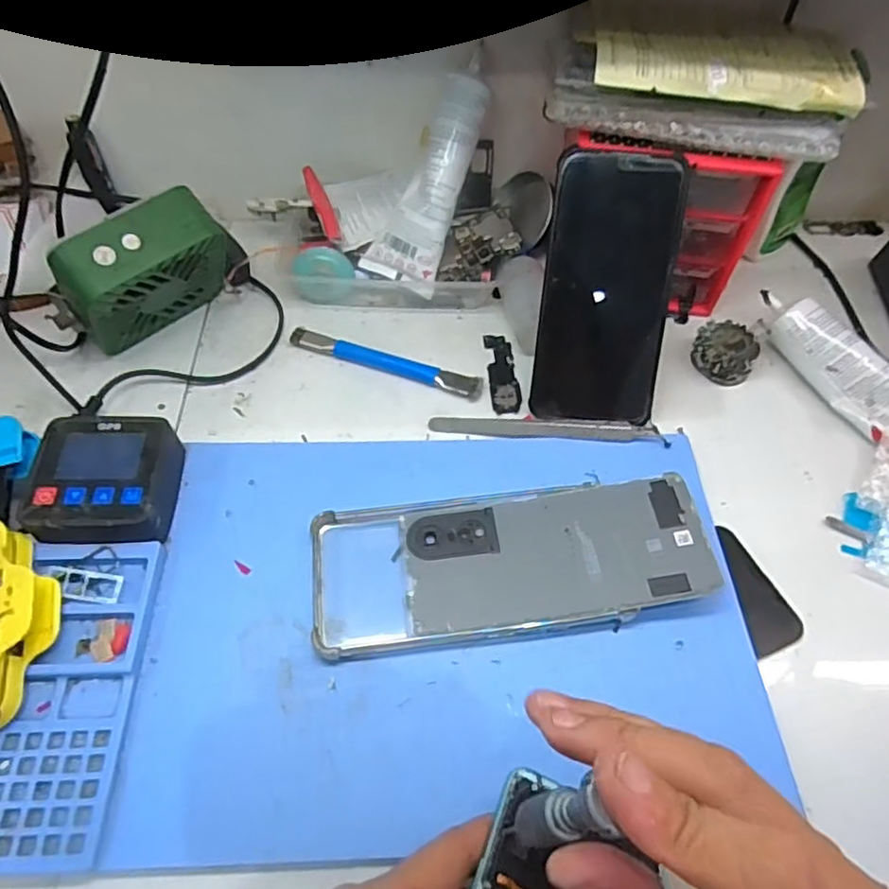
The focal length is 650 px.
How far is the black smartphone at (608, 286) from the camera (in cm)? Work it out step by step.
Edge pixels: (626, 152), (591, 422)
Real size across the view ~ 16.9 cm
Size in the image = sqrt((626 - 591)**2 + (422 - 152)**2) = 272 px
Distance from the camera = focal length * real size / size in the image = 650 * 16.9 / 272 = 40.4 cm
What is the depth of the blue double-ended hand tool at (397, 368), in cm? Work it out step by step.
Edge pixels: (290, 337), (482, 391)
Real size across the view ~ 13.9 cm
Size in the image = sqrt((482 - 290)**2 + (391 - 337)**2) = 199 px
Distance from the camera = focal length * real size / size in the image = 650 * 13.9 / 199 = 45.4 cm
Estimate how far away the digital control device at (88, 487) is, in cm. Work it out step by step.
Edge pixels: (17, 487), (180, 487)
Real size across the view ~ 9.1 cm
Size in the image = 180 - 17 = 163 px
Distance from the camera = focal length * real size / size in the image = 650 * 9.1 / 163 = 36.3 cm
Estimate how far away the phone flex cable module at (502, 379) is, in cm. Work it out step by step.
Edge pixels: (496, 335), (508, 414)
Real size across the view ~ 5.5 cm
Size in the image = sqrt((508 - 496)**2 + (414 - 335)**2) = 80 px
Distance from the camera = focal length * real size / size in the image = 650 * 5.5 / 80 = 44.7 cm
